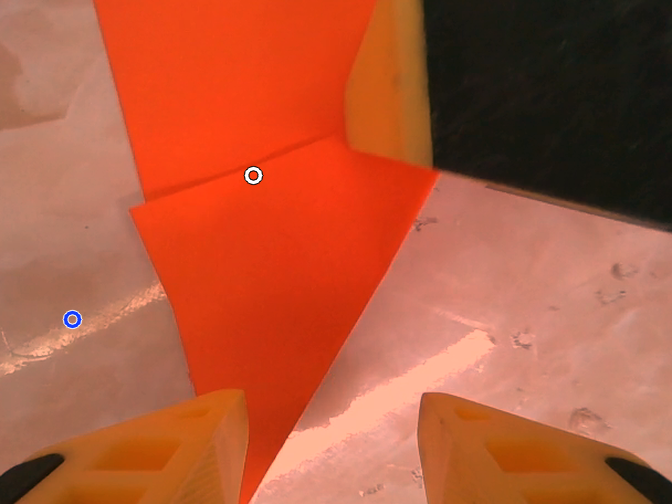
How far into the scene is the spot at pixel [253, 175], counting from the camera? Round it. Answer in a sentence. The depth is 13 cm.
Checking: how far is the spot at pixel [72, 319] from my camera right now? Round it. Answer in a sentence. The spot at pixel [72, 319] sits about 12 cm away.
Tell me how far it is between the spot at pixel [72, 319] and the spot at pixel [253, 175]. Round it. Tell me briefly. Roughly 6 cm in a straight line.
